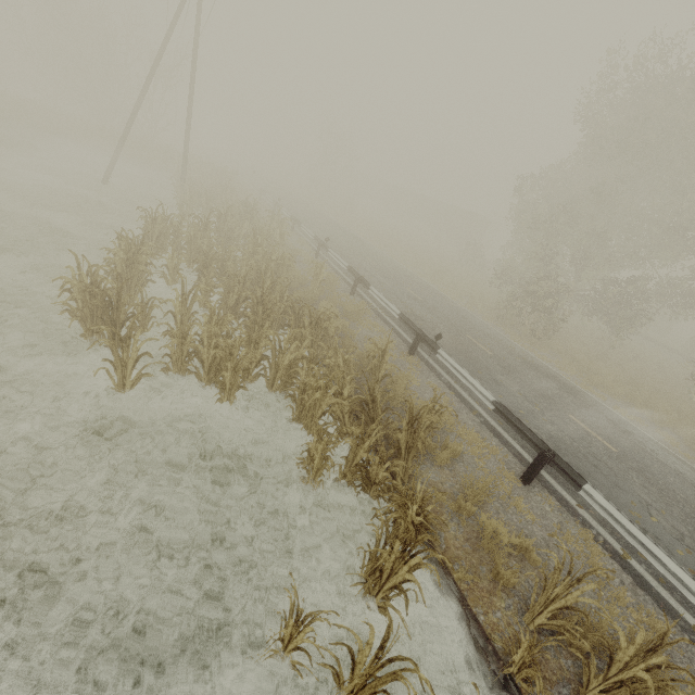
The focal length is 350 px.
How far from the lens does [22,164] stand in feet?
57.5

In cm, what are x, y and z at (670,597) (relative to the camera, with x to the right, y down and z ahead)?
(549, 425, 591)

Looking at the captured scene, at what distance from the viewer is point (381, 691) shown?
11.2 ft

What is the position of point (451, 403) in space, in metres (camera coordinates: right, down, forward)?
(2.88, 1.56, 9.66)

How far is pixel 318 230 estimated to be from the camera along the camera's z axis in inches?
1001

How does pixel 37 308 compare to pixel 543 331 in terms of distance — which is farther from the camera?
pixel 543 331

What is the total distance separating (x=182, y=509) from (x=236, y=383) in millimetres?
2333

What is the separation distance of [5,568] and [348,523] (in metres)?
4.41

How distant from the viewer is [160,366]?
782 centimetres

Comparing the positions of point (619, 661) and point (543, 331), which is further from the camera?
point (543, 331)

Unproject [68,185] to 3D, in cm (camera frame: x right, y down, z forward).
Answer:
(-1373, -800, 1712)

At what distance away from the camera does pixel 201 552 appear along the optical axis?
15.8ft

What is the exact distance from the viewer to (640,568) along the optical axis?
6277 millimetres

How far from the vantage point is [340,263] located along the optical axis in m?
17.0

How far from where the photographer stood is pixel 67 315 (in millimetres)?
8312

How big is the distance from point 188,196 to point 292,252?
6.00 meters

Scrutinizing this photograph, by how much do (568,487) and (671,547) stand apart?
77.9 inches

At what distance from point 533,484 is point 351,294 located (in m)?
10.0

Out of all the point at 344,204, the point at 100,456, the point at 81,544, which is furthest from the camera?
the point at 344,204

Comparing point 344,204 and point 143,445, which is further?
point 344,204

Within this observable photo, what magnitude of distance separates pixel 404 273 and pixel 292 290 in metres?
10.8

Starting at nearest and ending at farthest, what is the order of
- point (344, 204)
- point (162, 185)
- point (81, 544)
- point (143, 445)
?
point (81, 544) → point (143, 445) → point (162, 185) → point (344, 204)
